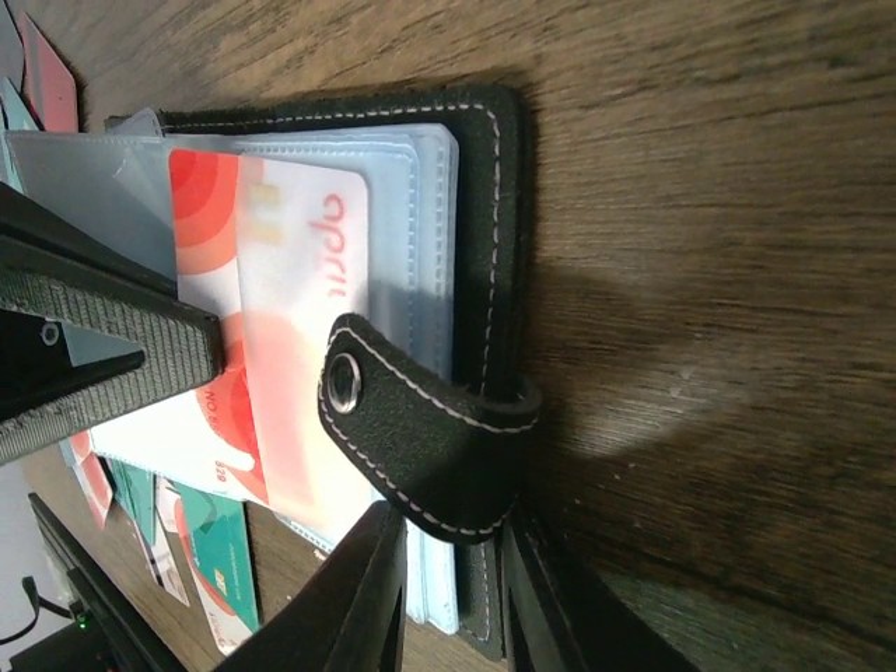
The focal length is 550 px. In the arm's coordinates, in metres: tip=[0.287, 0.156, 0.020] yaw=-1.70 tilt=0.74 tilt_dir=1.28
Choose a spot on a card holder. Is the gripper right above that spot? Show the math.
Card holder: pixel (486, 119)
Where the gripper would land: (455, 532)
Offset right in the image ≈ 0.002 m
Offset up in the image ≈ 0.067 m
Image right, in the arm's axes = (cos(yaw), sin(yaw)) = (cos(-1.70), sin(-1.70)) = (-0.129, -0.992)
Image up, in the arm's axes = (-sin(yaw), cos(yaw)) = (0.992, -0.129)
Move = offset right × image right + offset up × image up = 0.002 × (-0.129, -0.992) + 0.067 × (0.992, -0.129) = (0.066, -0.011) m
New position = tip + move = (0.287, 0.156) + (0.066, -0.011) = (0.353, 0.145) m
Length of the move = √(0.066² + (-0.011)²) = 0.067 m
Lined up (within 0.02 m)? 0.067 ≥ 0.02, so no
